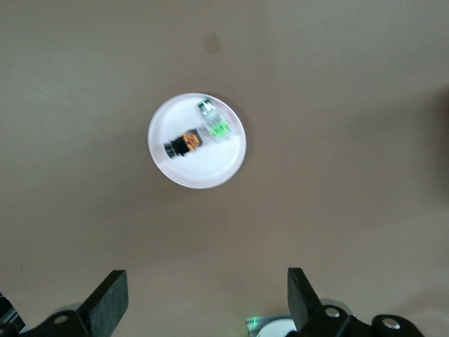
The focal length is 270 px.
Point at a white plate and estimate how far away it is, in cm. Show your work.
Position in the image: (205, 168)
Opposite edges: (148, 141), (245, 141)
Size in pixels = 245 - 148 = 97 px
Physical size ≈ 18.7 cm
Depth = focal length · physical size / size in pixels = 270 · 18.7 / 97 = 52.1 cm
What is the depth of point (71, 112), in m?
0.520
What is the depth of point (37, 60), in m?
0.489
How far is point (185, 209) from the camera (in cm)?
58.3
